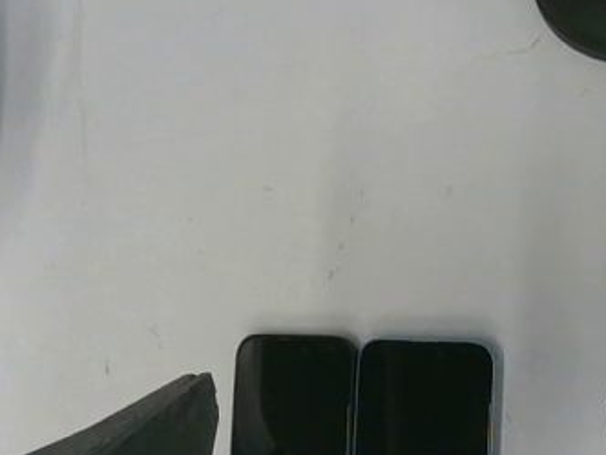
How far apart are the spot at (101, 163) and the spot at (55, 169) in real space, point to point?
38 mm
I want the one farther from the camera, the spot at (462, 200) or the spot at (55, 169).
the spot at (55, 169)
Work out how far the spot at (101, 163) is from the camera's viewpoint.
480 mm
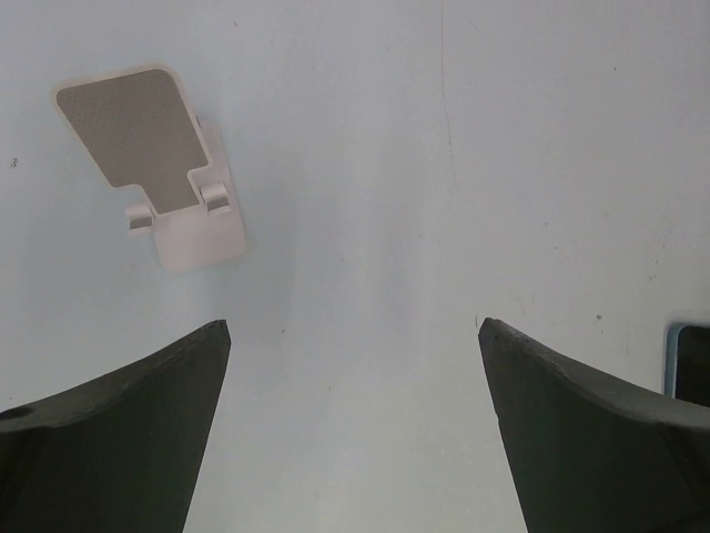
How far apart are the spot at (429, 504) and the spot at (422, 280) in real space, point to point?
173 mm
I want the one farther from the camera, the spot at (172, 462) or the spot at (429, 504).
the spot at (429, 504)
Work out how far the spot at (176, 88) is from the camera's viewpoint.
228 mm
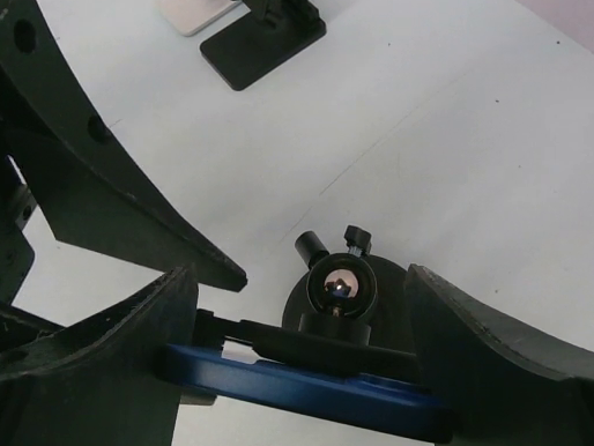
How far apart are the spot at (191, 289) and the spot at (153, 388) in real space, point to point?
39 mm
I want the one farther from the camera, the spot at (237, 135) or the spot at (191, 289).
the spot at (237, 135)
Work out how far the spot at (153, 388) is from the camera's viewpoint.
106 mm
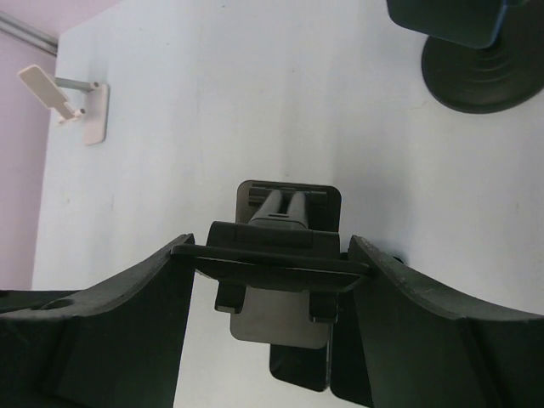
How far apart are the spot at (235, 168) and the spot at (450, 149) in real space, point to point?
250 mm
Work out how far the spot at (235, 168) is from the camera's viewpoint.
435 mm
